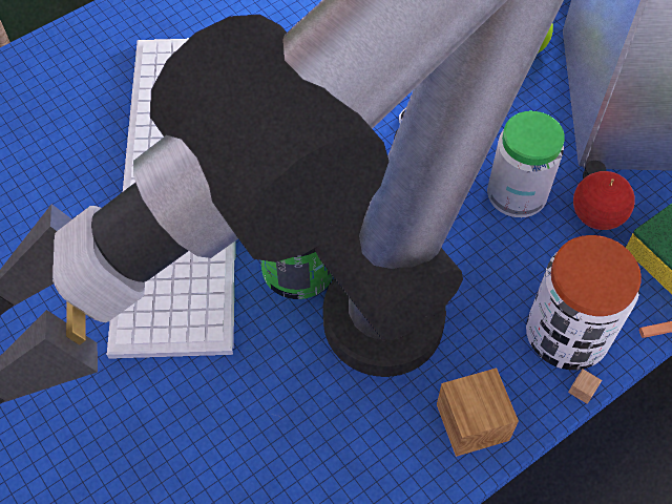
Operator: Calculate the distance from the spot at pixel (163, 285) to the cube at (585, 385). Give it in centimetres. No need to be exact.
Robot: roughly 45 cm
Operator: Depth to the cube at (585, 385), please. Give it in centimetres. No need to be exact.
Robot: roughly 94 cm
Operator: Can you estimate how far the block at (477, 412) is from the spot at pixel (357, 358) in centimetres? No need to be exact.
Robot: roughly 13 cm
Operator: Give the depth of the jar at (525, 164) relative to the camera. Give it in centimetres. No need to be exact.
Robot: roughly 98 cm
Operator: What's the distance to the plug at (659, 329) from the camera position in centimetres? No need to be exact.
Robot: roughly 98 cm
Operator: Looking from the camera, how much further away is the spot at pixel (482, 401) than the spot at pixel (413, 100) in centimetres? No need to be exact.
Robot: roughly 17 cm
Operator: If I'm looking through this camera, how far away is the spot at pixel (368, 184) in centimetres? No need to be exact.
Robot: roughly 54 cm
